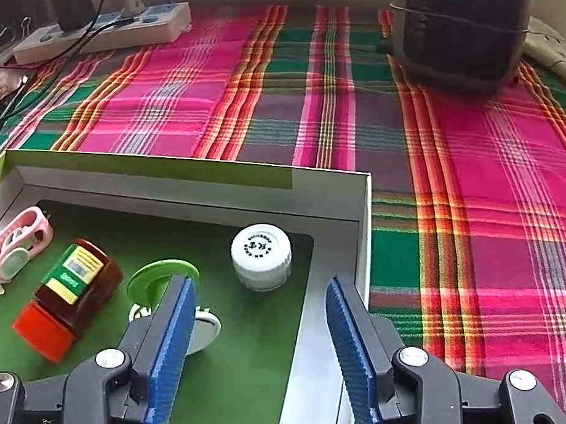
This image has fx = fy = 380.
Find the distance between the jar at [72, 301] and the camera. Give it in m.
Maybe 0.149 metres.

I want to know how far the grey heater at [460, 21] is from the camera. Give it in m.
Somewhere near 0.247 metres.

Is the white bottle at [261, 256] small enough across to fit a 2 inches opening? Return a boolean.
True

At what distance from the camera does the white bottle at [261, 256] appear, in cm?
About 16.6 centimetres from the camera.

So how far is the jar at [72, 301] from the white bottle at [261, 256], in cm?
That's roughly 8.8 centimetres.

